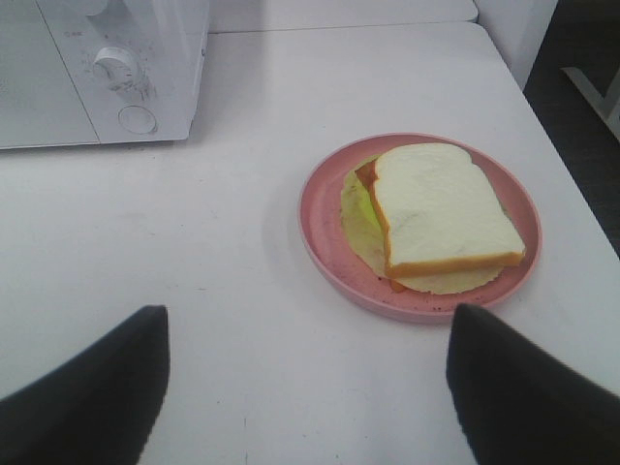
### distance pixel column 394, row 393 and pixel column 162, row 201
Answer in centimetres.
About 28.5 cm apart.

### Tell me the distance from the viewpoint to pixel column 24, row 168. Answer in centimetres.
Roughly 51.9 cm from the viewpoint.

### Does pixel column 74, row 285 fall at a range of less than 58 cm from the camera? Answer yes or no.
yes

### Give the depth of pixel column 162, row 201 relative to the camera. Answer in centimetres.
Pixel column 162, row 201 sits about 48.6 cm away.

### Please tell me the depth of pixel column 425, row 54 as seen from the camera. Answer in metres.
I'd say 0.649 m.

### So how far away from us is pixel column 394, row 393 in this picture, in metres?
Depth: 0.360 m.

